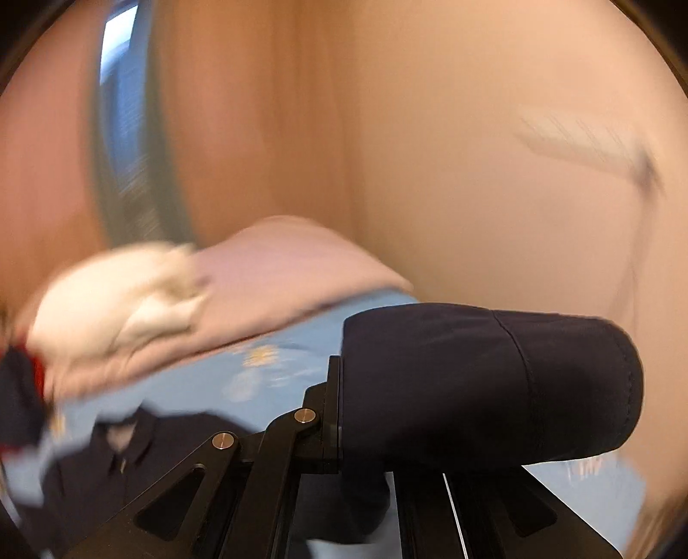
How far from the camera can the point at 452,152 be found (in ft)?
2.882

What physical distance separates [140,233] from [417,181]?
1412mm

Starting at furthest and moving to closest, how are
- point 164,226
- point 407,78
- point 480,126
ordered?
point 164,226, point 407,78, point 480,126

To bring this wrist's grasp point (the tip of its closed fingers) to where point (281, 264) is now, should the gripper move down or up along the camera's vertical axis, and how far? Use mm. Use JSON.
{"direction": "up", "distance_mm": 127}

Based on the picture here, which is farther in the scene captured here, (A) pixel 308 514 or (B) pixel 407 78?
(B) pixel 407 78

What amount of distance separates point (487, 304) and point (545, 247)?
0.361 meters

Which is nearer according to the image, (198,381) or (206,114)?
(198,381)

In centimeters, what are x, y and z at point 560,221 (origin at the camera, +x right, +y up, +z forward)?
(65.1, 22.0, 57.2)

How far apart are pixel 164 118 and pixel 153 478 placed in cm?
145.5

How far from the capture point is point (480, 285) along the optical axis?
964 millimetres

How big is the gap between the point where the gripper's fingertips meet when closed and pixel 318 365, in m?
0.361

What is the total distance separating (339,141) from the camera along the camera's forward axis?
1.368 m

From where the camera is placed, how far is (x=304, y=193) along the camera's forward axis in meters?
1.428

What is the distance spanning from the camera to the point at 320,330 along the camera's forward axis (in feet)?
1.995

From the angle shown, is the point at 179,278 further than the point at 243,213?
No

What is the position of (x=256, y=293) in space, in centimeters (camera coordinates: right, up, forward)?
(-22.3, 0.2, 66.3)

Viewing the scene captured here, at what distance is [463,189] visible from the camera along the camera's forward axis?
903 mm

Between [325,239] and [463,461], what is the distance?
0.900 meters

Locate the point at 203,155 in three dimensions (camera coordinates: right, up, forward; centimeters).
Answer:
(-70.9, 70.5, 107.8)

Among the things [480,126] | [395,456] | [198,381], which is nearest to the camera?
[395,456]

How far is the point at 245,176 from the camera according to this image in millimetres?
1233

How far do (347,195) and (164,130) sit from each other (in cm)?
113.8

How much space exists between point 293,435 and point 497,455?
0.062 m

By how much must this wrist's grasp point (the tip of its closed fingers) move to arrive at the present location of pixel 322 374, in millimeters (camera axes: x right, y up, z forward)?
(-36, -104, 322)

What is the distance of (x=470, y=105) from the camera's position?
693 millimetres

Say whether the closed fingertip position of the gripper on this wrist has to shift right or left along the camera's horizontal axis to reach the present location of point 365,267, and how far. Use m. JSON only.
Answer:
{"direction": "right", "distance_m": 0.068}

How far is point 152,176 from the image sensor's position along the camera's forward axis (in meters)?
0.981
